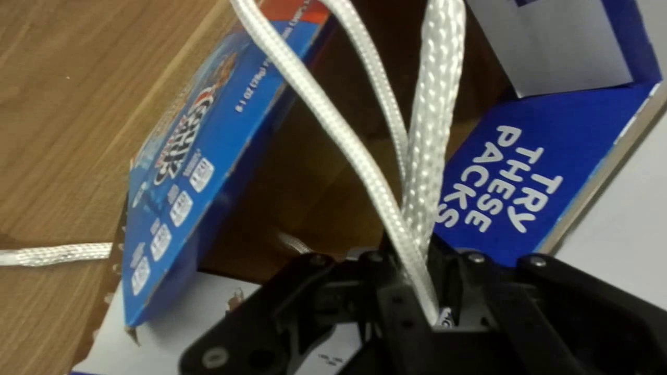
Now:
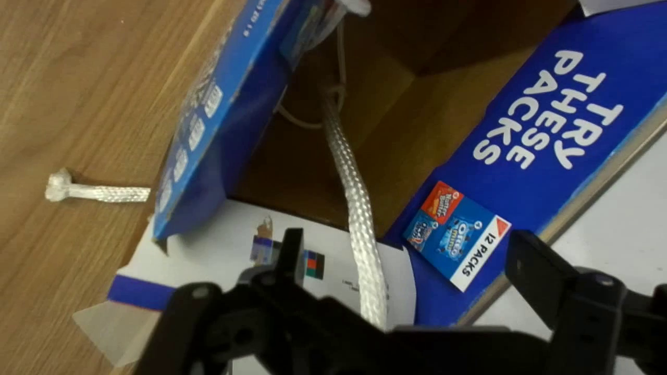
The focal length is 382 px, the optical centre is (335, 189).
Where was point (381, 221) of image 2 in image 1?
hidden
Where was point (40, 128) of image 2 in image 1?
out of view
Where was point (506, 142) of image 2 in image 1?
[463, 207]
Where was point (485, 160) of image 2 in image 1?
[446, 223]
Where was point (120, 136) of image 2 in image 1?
[54, 197]
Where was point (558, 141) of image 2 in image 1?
[511, 207]
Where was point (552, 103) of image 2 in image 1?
[500, 172]
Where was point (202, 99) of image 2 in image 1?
[184, 170]
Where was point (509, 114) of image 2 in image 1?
[463, 181]
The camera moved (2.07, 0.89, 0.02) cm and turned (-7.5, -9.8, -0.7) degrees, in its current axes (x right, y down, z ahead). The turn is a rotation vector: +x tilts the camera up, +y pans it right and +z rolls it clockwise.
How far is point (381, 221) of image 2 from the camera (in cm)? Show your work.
Match in image 1: hidden, so can't triangulate
Estimated depth ~ 30.5 cm
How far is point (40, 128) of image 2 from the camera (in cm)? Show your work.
Match in image 1: out of view, so can't triangulate
Estimated depth ~ 32.7 cm
